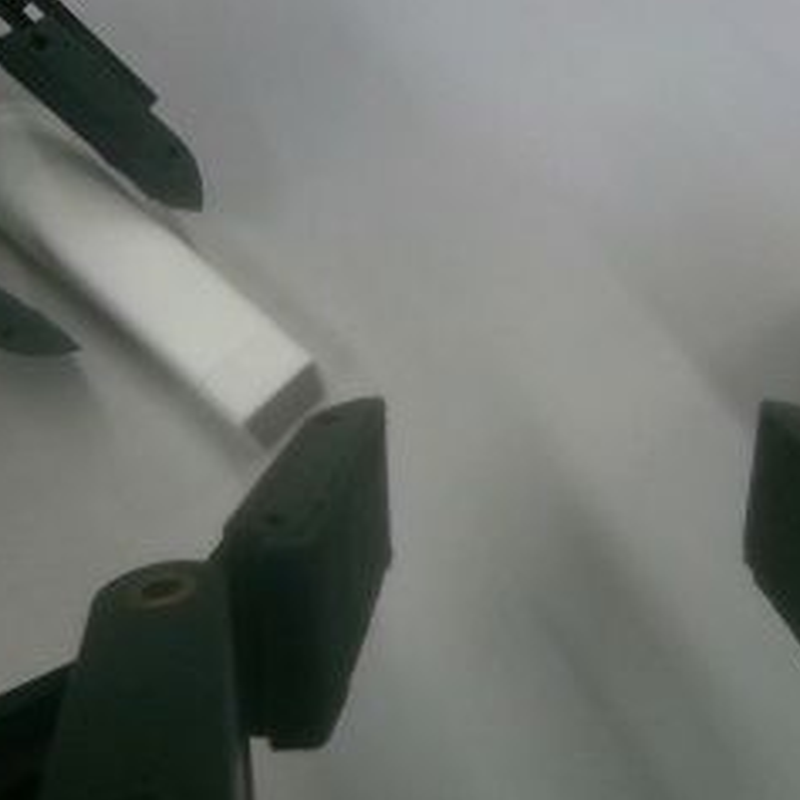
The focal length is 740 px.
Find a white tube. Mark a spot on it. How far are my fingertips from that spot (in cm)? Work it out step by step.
Where the fingertips would meet: at (563, 444), depth ≈ 11.2 cm
White tube: at (25, 173), depth ≈ 14.7 cm
Forward = object depth - fingertip depth = 14.7 - 11.2 = 3.5 cm
Right of the fingertips ≈ -10.6 cm
Down from the fingertips ≈ -5.3 cm
Distance = sqrt(forward^2 + right^2 + down^2) = sqrt(3.5^2 + (-10.6)^2 + (-5.3)^2) = 12.4 cm
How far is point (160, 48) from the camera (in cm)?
19.3
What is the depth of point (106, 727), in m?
0.050
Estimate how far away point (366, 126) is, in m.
0.187
